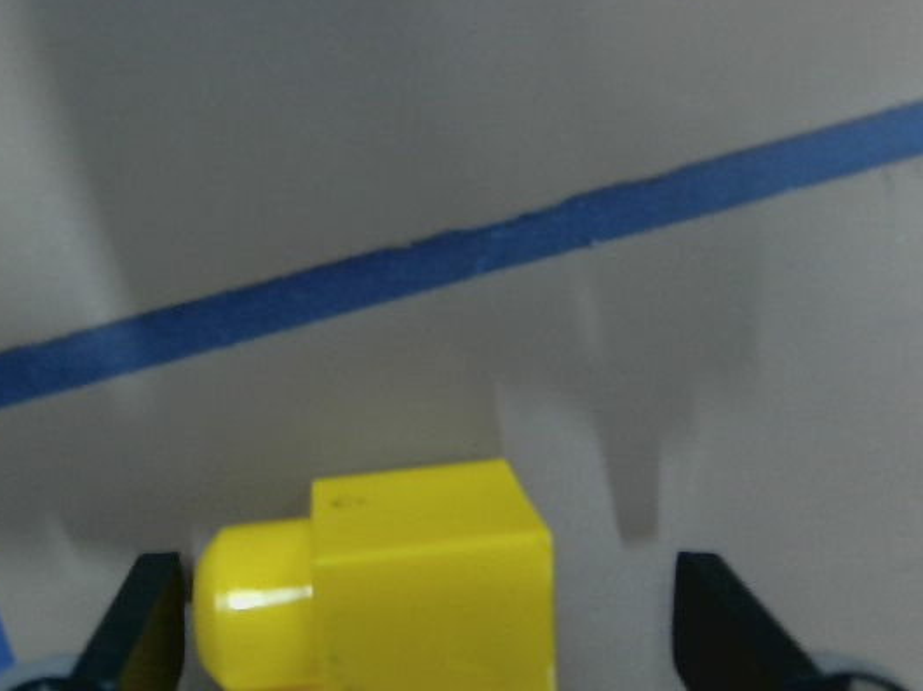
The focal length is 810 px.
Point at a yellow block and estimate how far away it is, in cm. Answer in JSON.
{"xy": [413, 578], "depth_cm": 12.7}
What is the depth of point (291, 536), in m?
0.145
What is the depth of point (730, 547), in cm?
16.6
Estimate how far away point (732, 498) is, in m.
0.163
